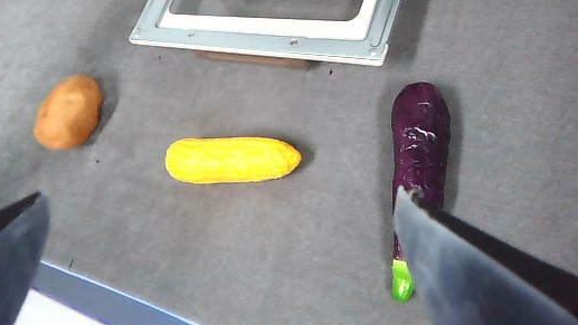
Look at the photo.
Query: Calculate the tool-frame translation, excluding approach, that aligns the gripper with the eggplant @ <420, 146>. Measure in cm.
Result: Move the gripper 14.5 cm right and 9.4 cm down.
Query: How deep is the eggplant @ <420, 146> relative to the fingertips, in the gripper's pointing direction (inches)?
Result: Still 9.0 in.
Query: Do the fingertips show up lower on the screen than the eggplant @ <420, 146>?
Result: Yes.
